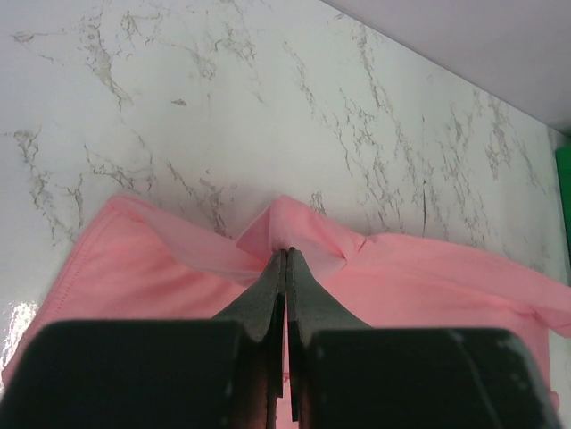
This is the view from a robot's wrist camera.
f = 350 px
Q1. From this vantage point, how far off is the spot at 453,85? Answer in cm. Just the number.
A1. 48.7

Q2. Depth check: is the spot at 518,197 in front of the spot at 260,62 from the camera's point of view? True or false?
A2. false

Q3. Camera-to-spot at 111,313 range? Answer in cm. Just the number.
A3. 24.5

Q4. Give the 3D distance separating the spot at 164,82 and the spot at 325,326. Answer in cm. Just the number.
A4. 27.6

